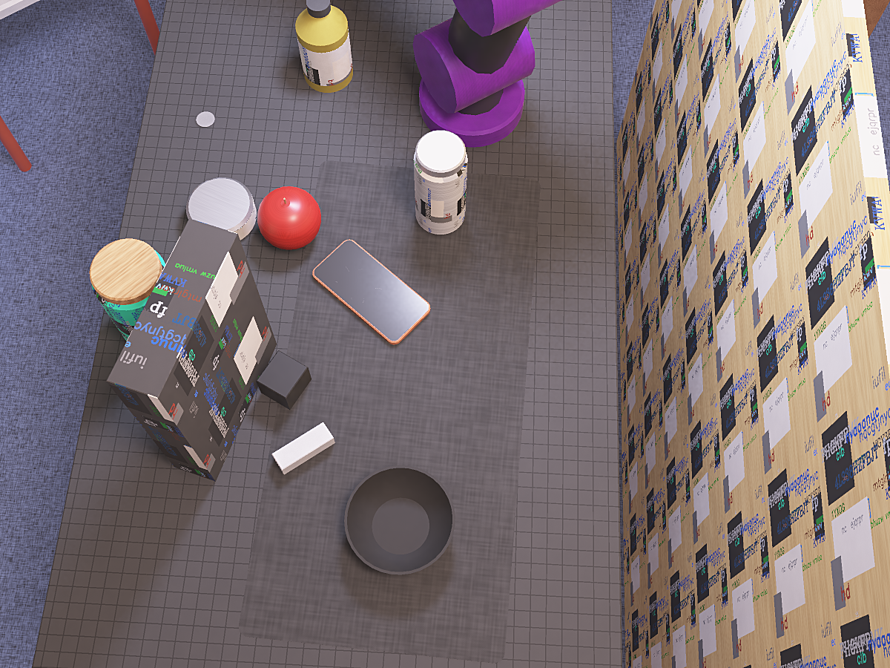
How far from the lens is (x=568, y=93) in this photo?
1443mm

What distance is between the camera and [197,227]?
1037mm

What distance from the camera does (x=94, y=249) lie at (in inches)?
90.21

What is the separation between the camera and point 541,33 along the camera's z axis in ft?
4.869

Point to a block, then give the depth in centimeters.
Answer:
(303, 448), 121.4 centimeters

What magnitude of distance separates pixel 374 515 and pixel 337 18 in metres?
0.633

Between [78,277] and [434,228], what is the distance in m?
1.212

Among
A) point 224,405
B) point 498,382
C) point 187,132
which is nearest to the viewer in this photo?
point 224,405

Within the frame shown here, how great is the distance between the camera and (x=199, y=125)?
141.6cm

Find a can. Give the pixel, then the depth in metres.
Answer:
[223, 205], 1.327 metres

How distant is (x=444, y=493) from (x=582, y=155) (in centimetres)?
50.7

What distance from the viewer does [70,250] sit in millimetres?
2289

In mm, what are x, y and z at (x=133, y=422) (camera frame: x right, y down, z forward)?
(-370, 105, 1247)

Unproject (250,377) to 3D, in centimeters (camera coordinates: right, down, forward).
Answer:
(-22.7, 5.0, 122.4)

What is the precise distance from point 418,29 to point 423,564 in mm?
760

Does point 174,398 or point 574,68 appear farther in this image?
point 574,68

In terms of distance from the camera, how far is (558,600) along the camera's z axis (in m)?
1.167

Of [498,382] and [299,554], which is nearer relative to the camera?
[299,554]

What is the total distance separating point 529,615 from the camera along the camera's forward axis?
45.67 inches
